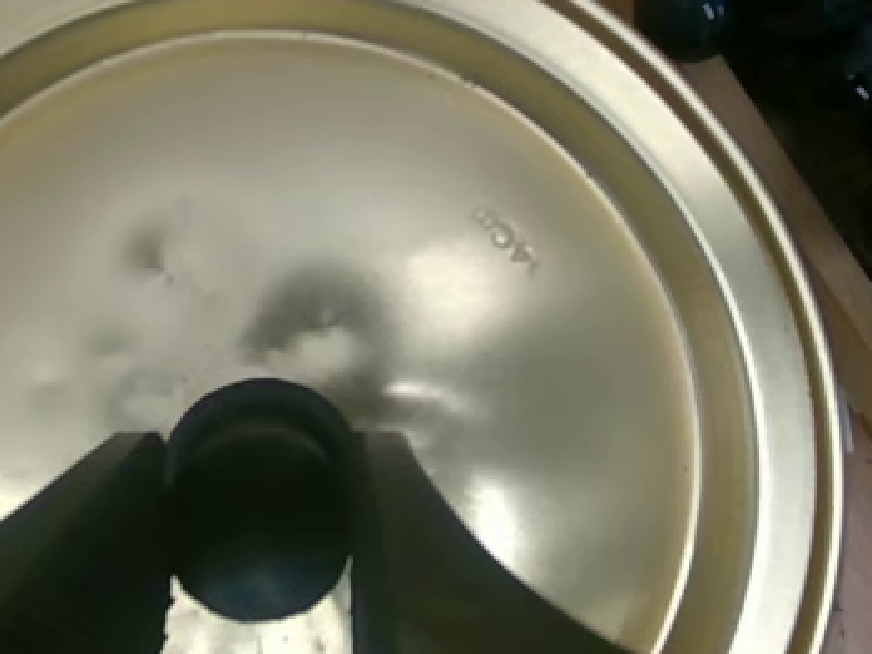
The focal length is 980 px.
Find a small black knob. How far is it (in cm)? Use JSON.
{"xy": [259, 504], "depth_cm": 11.9}
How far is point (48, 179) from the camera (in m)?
0.149
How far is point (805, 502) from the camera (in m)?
0.145
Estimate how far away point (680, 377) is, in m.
0.149
